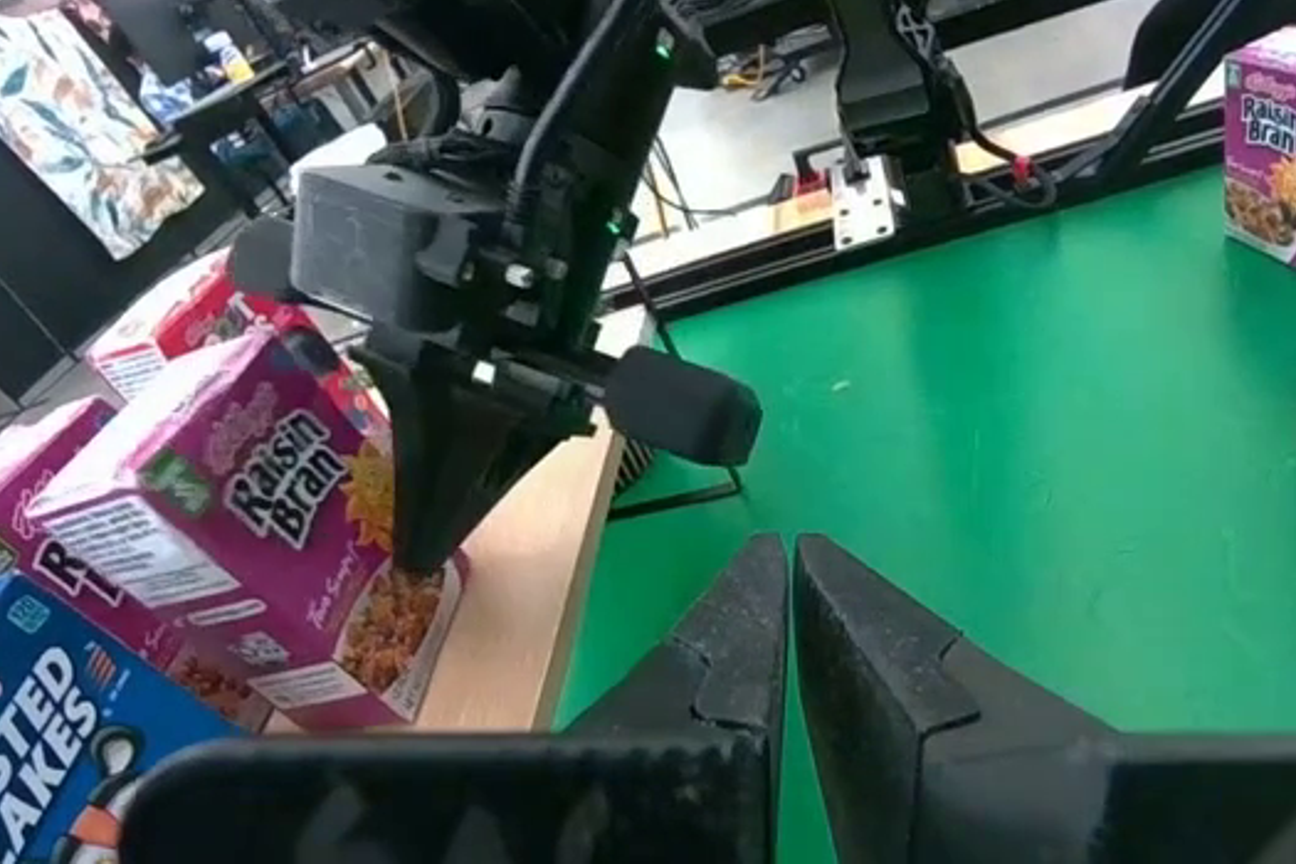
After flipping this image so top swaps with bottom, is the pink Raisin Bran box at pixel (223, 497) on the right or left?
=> Left
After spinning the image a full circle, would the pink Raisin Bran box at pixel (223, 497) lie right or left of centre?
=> Left
